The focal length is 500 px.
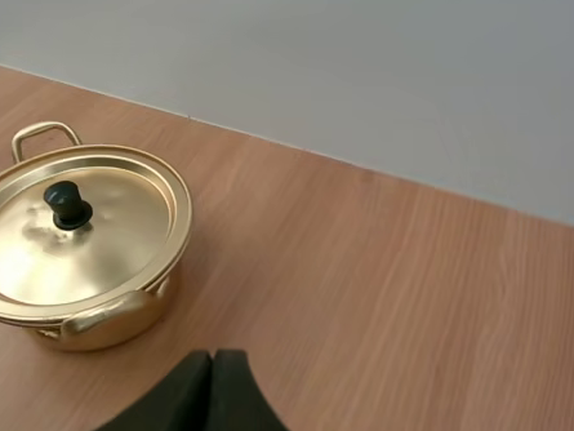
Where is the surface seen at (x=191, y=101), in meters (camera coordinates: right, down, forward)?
(-0.103, -0.122, 0.538)

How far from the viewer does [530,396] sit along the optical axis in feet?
1.101

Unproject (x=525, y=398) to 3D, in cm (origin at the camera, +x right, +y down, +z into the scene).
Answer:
(16.1, 12.3, 33.5)

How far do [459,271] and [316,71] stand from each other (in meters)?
0.212

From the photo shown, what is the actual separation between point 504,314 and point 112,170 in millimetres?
323

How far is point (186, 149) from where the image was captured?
0.522 meters

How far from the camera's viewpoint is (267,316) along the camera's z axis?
0.379 m

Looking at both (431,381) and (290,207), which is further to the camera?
(290,207)

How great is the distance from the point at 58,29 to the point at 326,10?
12.53 inches

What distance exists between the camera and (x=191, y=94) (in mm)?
532

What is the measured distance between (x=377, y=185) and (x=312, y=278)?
0.128 m

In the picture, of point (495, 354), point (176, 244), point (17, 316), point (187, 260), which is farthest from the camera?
point (187, 260)

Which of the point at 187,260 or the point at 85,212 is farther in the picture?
the point at 187,260

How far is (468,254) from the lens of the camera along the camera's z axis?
42.3 cm

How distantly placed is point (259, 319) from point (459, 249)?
0.181m

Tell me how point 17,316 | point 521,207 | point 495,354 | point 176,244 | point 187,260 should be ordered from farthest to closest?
point 521,207 > point 187,260 > point 495,354 > point 176,244 > point 17,316

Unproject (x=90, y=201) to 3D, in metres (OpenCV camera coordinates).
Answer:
(-0.142, -0.010, 0.357)

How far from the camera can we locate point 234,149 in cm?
52.2

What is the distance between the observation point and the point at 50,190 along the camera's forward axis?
0.329m

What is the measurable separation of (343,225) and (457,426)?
0.622 feet

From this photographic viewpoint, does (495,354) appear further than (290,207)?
No

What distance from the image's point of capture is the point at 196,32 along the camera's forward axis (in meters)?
0.473

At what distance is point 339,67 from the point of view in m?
0.436
